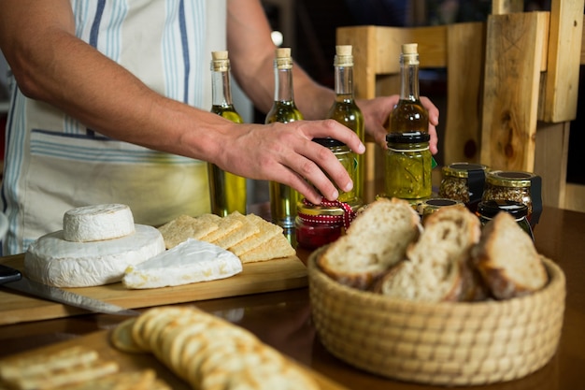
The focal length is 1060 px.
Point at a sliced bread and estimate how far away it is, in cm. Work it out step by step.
Location: (435, 259)
Opposite edges: (403, 297), (472, 213)
Size in the image = √((472 - 403)² + (297 - 213)²) = 109 px
True size ≈ 10.4 cm
Distance from the camera = focal length · true size / size in the image = 1060 · 10.4 / 109 = 101.1 cm
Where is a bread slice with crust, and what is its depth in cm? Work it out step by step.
Location: (371, 243)
Opposite edges: (332, 278), (412, 209)
Size in the image = √((412 - 332)² + (278 - 209)²) = 106 px
True size ≈ 10.9 cm
Distance from the camera = focal length · true size / size in the image = 1060 · 10.9 / 106 = 109.0 cm
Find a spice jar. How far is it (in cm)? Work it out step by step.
Location: (408, 166)
Opposite edges: (407, 198), (408, 133)
Size in the image = √((408 - 407)² + (198 - 133)²) = 65 px
True size ≈ 8.8 cm
Distance from the camera = focal length · true size / size in the image = 1060 · 8.8 / 65 = 143.5 cm
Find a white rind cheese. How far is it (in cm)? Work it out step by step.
Location: (90, 258)
Opposite edges: (24, 267), (163, 245)
Size in the image = √((163 - 24)² + (267 - 245)²) = 141 px
True size ≈ 16.1 cm
Distance from the camera = focal length · true size / size in the image = 1060 · 16.1 / 141 = 121.0 cm
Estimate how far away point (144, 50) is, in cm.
173.5
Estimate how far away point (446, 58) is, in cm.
203.6
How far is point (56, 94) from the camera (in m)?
1.503
